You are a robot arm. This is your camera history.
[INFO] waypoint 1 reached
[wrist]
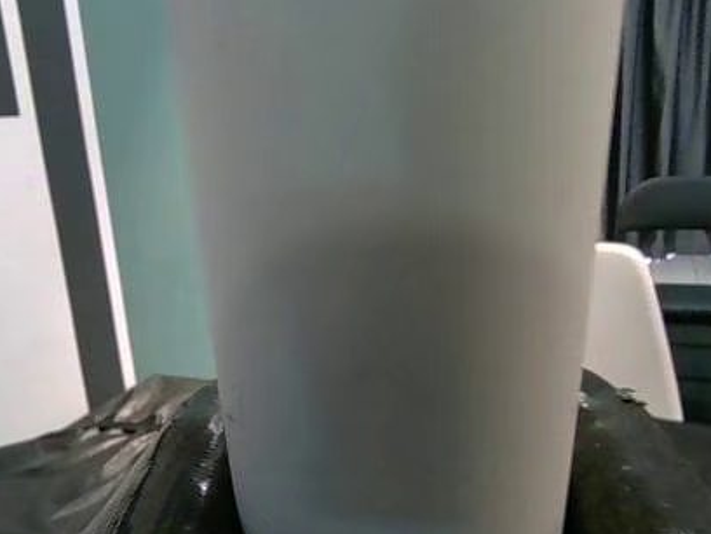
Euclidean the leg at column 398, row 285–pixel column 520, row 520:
2.4 centimeters
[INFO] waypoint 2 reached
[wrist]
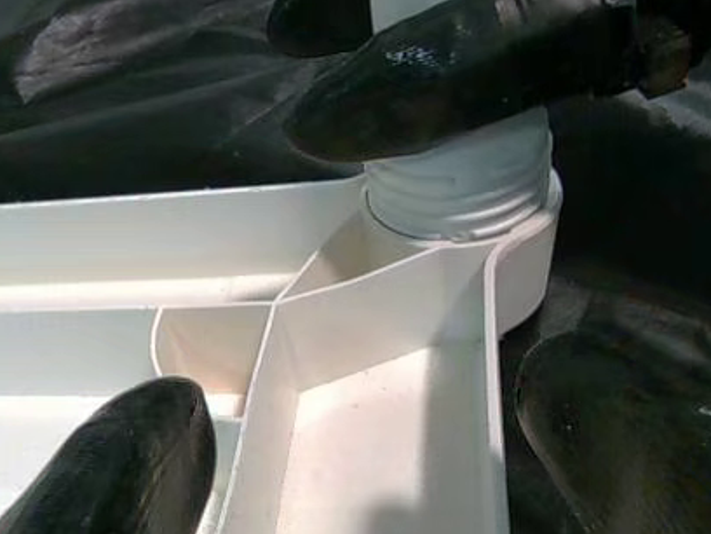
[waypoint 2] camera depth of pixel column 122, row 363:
18.2 centimeters
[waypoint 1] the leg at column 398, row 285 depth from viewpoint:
5.4 centimeters
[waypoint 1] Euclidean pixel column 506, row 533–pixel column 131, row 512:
3.3 centimeters
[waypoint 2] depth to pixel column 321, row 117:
16.0 centimeters
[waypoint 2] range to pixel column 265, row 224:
20.7 centimeters
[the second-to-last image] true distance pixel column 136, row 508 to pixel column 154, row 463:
0.5 centimeters
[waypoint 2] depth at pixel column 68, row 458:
7.2 centimeters
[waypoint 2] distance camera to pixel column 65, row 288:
22.0 centimeters
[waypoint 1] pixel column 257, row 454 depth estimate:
6.0 centimeters
